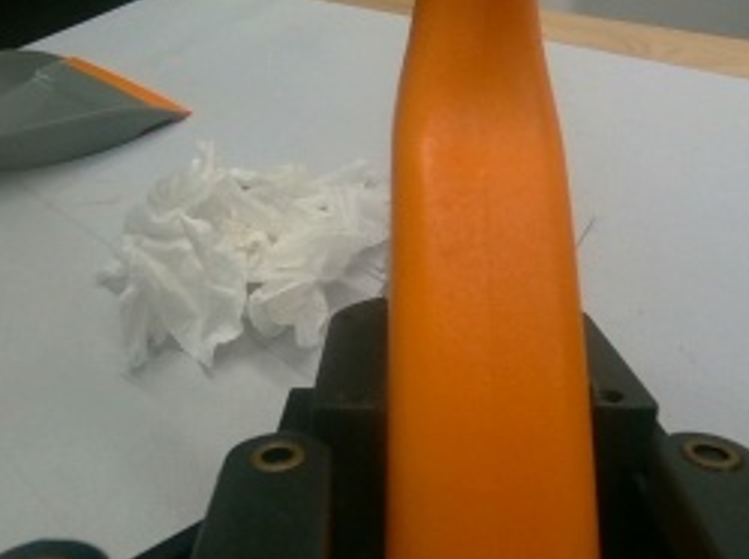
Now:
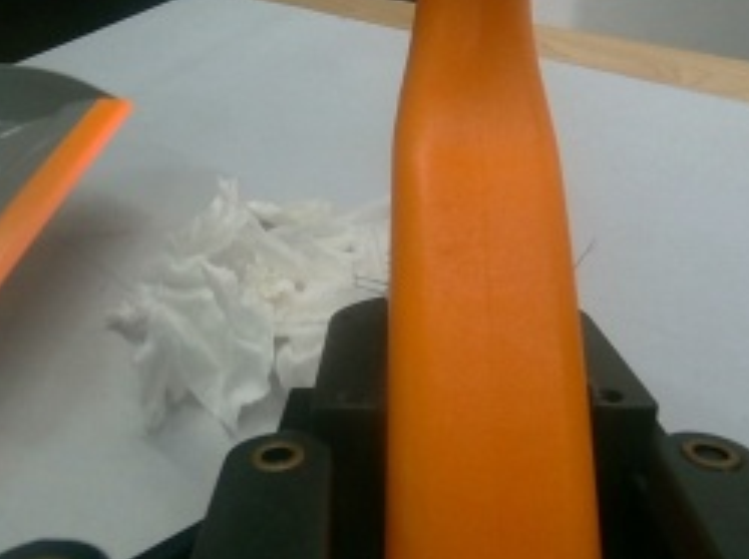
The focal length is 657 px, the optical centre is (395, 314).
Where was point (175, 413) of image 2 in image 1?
[157, 355]
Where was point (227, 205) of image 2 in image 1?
[204, 164]
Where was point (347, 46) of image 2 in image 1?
[331, 26]
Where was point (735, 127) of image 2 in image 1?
[697, 93]
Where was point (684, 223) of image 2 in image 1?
[641, 181]
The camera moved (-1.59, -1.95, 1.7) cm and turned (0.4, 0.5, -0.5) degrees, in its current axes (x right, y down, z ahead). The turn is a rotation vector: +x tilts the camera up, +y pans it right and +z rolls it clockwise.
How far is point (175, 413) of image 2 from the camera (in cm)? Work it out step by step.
Match in image 1: (157, 355)
Lens distortion: small
Corrected for the turn = (157, 355) rotated by (-0.4, -0.5, 0.5) degrees = (150, 358)
Shift in y = 358 - 413 = -55 px
Pixels from centre = 358 - 314 = 44 px
Depth = (focal length * move down - pixels from centre * move ahead) / shift = (657 * (-1.95) - 44 * 1.7) / (-55) = (-1281.15 - 74.8) / (-55) = -1355.95 / (-55) = 24.7 cm
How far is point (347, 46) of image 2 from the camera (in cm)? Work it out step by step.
Match in image 1: (331, 26)
Lens distortion: small
Corrected for the turn = (331, 26) rotated by (-0.4, -0.5, 0.5) degrees = (328, 31)
Shift in x = 328 - 347 = -19 px
Pixels from centre = 328 - 395 = -67 px
Depth = (focal length * move right - pixels from centre * move ahead) / shift = (657 * (-1.59) - (-67) * 1.7) / (-19) = (-1044.63 - (-113.9)) / (-19) = -930.73 / (-19) = 49.0 cm
